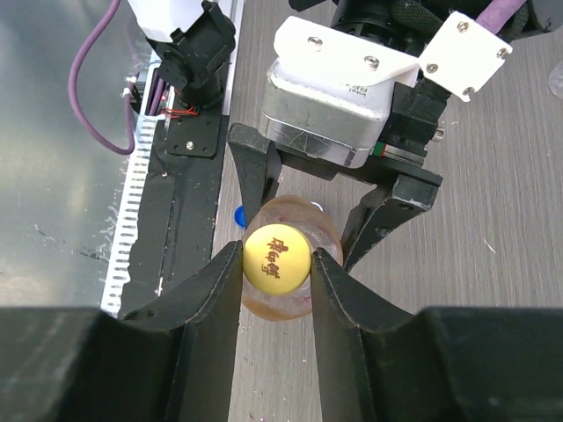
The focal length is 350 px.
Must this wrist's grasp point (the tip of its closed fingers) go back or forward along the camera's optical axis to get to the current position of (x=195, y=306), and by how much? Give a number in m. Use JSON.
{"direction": "back", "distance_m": 0.070}

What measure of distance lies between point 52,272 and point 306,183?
1.140 feet

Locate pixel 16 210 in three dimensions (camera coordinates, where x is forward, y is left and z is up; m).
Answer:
(0.449, 0.351, 0.000)

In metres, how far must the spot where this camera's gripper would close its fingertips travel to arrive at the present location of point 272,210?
0.051

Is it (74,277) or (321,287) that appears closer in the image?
(321,287)

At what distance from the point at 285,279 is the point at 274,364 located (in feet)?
1.083

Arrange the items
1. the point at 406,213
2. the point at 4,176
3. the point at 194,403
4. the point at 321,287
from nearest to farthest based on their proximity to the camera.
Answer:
the point at 194,403 → the point at 321,287 → the point at 406,213 → the point at 4,176

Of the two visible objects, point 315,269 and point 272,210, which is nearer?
point 315,269

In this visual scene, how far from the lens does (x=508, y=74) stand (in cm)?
53.4

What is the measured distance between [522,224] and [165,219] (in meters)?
0.488

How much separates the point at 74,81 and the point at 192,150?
0.542 feet

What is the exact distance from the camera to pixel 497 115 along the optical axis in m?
0.515

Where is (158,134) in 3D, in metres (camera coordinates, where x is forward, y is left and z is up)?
(0.481, 0.174, 0.107)

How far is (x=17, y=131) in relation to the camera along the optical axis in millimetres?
477

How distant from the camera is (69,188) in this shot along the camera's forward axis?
45.9 centimetres

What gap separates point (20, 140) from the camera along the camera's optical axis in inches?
18.64

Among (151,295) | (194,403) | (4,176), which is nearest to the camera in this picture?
(194,403)

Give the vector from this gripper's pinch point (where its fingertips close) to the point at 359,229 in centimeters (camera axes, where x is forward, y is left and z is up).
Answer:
(6.0, -4.9, 0.7)

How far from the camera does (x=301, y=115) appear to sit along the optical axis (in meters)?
0.113

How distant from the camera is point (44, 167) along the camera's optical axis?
0.465 meters

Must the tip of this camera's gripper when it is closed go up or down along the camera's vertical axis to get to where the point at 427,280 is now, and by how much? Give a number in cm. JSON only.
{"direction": "down", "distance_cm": 7.3}

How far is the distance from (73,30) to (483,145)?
642 millimetres

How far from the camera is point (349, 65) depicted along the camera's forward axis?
0.112 m

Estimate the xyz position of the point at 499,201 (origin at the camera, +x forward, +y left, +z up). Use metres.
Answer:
(0.481, -0.305, 0.013)

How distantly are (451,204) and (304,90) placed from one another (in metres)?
0.436

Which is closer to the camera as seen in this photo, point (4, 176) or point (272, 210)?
point (272, 210)

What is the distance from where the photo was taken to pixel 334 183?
47.8cm
